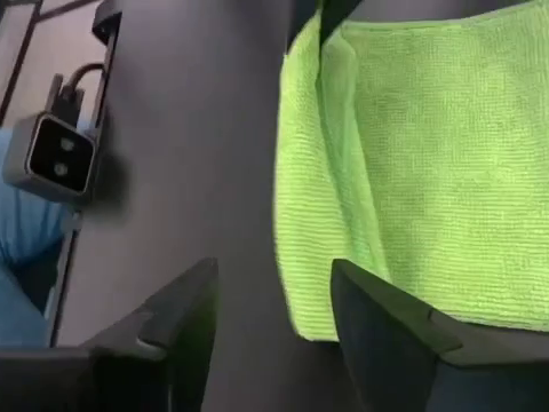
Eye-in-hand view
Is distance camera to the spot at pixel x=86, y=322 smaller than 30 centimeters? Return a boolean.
True

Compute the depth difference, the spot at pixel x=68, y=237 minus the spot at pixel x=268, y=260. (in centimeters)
5.3

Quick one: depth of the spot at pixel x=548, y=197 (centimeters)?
15.9

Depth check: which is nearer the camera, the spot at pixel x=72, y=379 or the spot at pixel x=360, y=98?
spot at pixel x=72, y=379

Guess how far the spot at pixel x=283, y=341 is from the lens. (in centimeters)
17.5

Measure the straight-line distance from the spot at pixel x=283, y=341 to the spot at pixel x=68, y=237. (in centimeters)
16.7

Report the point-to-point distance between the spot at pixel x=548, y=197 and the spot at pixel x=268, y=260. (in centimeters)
12.1

